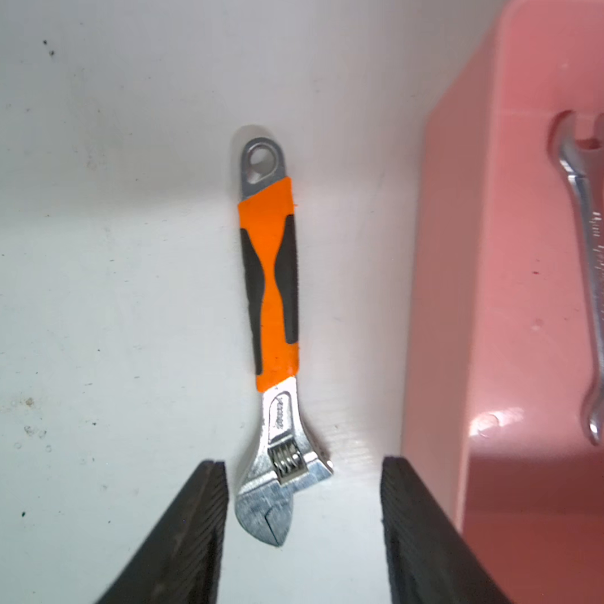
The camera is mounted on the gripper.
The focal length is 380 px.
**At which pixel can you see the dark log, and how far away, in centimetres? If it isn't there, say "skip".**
skip

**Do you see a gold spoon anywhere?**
no

